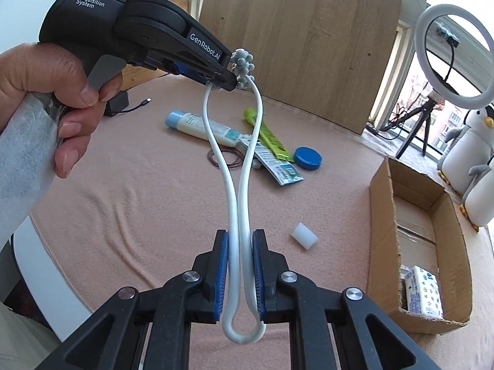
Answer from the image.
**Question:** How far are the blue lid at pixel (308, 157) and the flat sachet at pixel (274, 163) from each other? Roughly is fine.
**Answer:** 7 cm

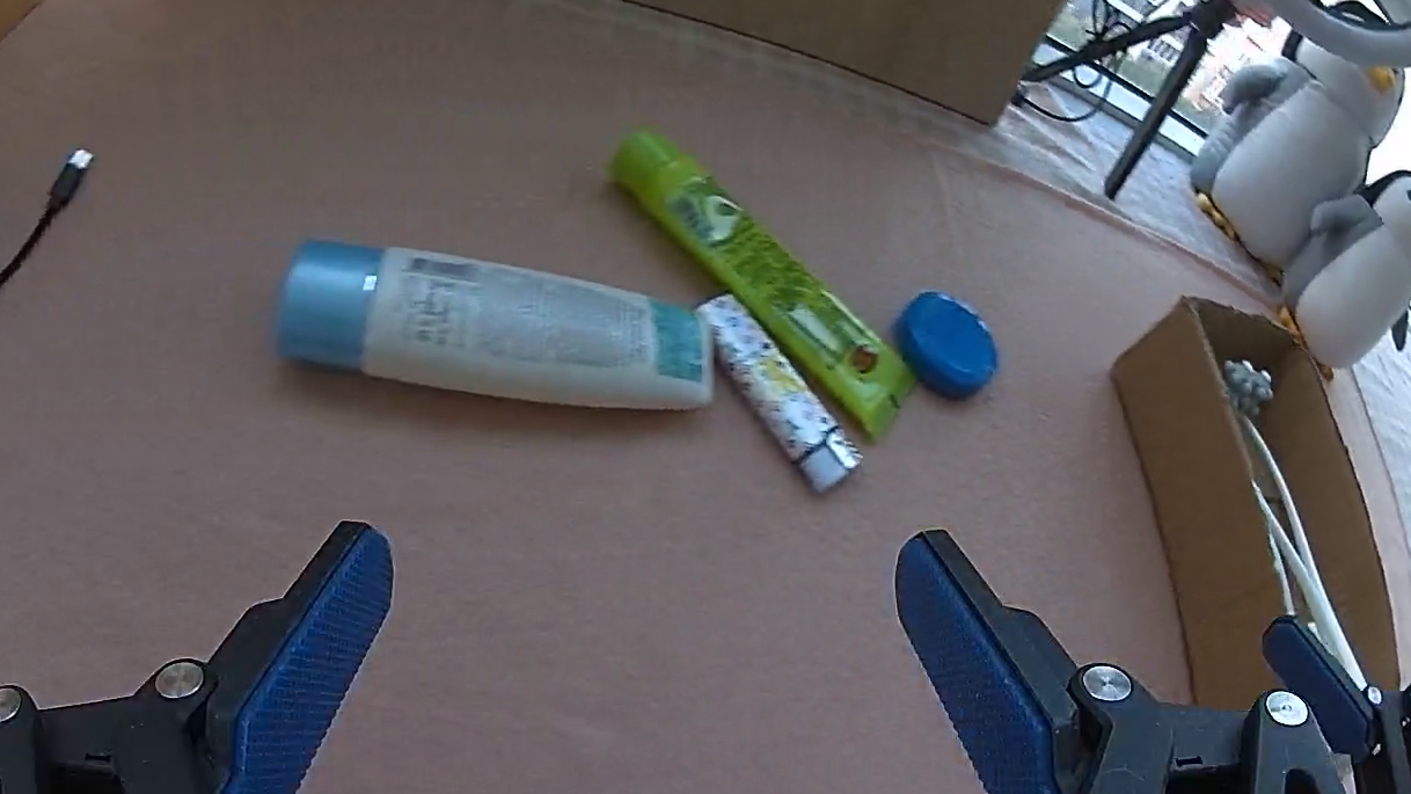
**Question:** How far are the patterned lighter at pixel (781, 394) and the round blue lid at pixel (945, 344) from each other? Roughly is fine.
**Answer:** 9 cm

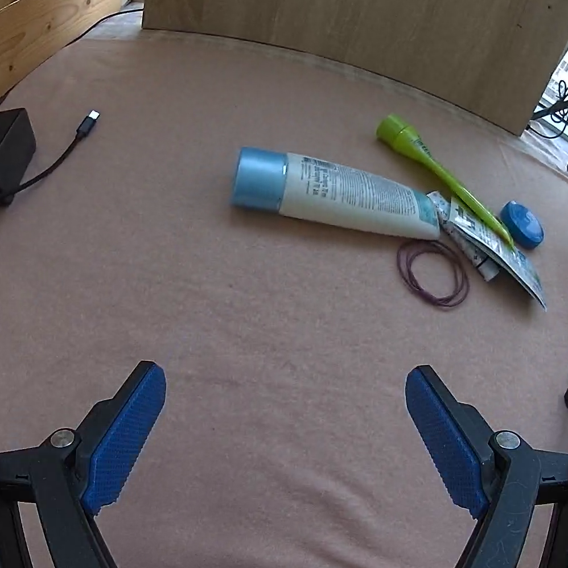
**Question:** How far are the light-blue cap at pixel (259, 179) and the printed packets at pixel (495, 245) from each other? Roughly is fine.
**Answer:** 17 cm

